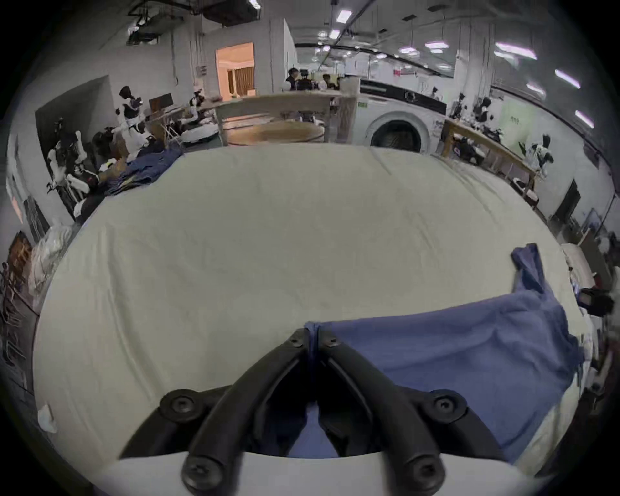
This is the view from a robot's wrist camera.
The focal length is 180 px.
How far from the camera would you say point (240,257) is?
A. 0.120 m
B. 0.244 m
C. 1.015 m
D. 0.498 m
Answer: B
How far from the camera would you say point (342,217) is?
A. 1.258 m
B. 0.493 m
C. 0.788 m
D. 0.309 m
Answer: D
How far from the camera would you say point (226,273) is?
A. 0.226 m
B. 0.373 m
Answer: A
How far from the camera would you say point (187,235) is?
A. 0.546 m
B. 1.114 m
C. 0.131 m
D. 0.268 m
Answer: D
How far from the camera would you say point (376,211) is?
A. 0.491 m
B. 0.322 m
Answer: B
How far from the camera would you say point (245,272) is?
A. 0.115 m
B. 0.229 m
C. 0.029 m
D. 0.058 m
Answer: B
